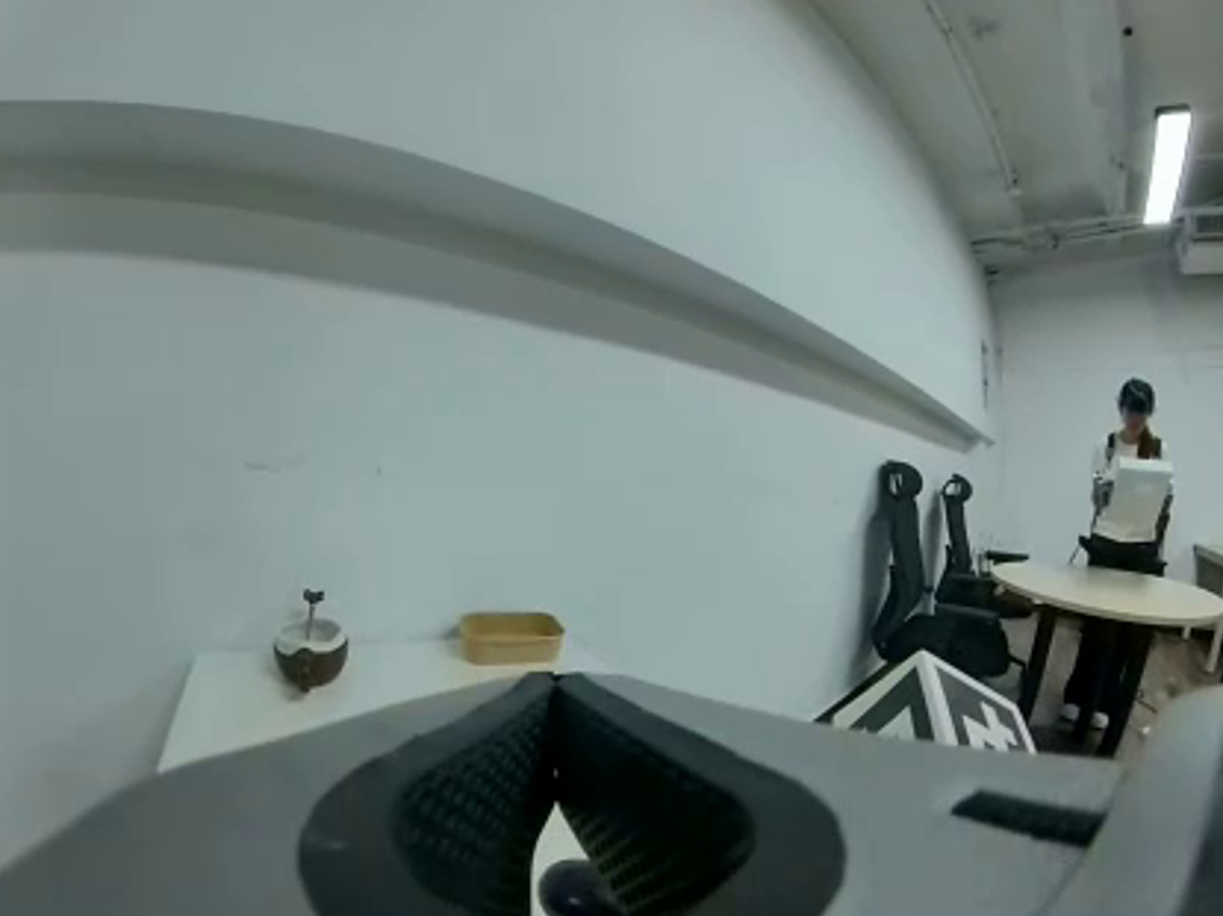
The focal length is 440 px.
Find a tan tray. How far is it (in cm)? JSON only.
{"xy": [493, 637], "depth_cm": 72.2}
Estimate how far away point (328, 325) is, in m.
0.656
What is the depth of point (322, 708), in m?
0.486
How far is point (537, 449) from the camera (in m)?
0.860
